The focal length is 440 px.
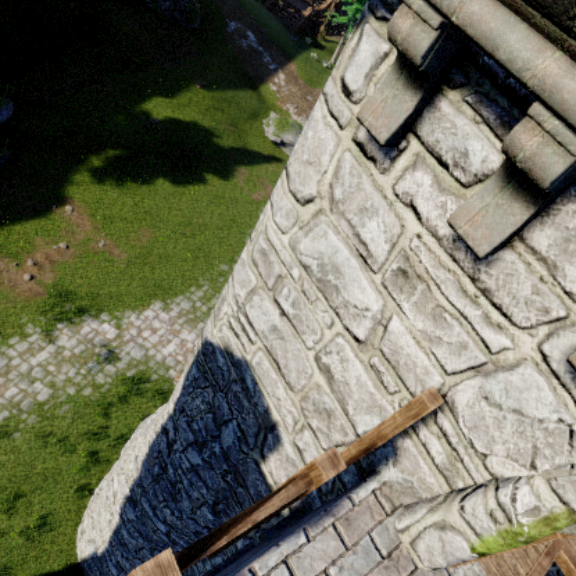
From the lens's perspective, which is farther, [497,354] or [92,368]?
[92,368]

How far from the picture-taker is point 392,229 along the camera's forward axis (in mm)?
3220

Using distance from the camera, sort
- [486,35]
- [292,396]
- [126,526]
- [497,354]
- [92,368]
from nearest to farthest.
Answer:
[486,35] → [497,354] → [292,396] → [126,526] → [92,368]

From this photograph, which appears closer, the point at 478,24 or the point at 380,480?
the point at 478,24

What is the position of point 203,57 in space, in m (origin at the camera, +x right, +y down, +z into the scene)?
(-5.15, -14.24, 27.14)

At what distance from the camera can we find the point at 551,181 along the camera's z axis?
199cm

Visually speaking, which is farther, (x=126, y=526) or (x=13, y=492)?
(x=13, y=492)

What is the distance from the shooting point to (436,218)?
9.54 ft

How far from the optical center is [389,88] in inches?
112

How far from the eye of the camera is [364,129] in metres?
3.22

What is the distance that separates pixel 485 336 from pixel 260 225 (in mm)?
2607

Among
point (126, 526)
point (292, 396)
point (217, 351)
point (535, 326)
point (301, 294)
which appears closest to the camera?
point (535, 326)

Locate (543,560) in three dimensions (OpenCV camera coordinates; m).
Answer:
(3.28, 3.47, 5.64)

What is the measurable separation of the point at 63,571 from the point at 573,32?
14.3 m

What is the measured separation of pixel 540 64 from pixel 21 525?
47.0 ft

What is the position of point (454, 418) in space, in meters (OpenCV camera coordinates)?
(1.19, 0.92, 3.14)

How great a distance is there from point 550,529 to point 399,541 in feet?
4.15

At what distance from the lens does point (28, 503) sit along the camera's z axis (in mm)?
12070

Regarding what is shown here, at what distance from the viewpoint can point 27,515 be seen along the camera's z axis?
469 inches

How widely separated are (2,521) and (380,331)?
40.9ft

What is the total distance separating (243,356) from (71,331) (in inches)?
467

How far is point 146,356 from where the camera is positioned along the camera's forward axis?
15675 millimetres

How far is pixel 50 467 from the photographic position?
12.7 m
